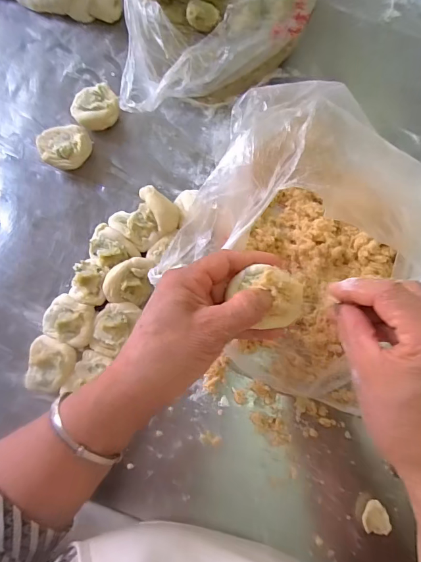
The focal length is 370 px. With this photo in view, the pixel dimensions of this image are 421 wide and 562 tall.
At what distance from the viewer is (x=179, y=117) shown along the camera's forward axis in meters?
0.435

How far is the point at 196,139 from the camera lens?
0.431 m

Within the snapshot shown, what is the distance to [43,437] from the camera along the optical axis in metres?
0.250

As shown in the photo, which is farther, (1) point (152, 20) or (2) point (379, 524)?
(1) point (152, 20)

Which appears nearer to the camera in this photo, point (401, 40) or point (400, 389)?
point (400, 389)

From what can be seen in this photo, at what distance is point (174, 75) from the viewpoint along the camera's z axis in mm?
367

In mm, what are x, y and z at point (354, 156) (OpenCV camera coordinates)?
(112, -97, 290)

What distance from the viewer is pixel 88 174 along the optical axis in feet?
1.366

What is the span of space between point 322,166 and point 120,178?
22.9 centimetres

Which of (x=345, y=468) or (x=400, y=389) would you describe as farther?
(x=345, y=468)

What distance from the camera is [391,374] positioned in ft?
0.750

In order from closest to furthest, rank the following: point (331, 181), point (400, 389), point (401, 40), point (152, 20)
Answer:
point (400, 389) → point (331, 181) → point (152, 20) → point (401, 40)

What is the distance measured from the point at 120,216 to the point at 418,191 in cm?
27.8

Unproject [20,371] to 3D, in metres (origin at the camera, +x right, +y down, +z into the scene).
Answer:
(-0.187, 0.089, 0.368)

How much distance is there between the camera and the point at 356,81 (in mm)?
467

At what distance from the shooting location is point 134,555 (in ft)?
0.717

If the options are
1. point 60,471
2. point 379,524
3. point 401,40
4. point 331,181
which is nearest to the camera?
point 60,471

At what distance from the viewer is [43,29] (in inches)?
17.82

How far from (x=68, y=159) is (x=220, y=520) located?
1.240 feet

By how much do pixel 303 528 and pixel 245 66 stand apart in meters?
0.448

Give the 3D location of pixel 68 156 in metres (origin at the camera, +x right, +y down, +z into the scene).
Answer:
(-0.148, -0.130, 0.387)

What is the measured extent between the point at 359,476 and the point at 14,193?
0.453 meters

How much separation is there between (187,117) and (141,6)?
113mm
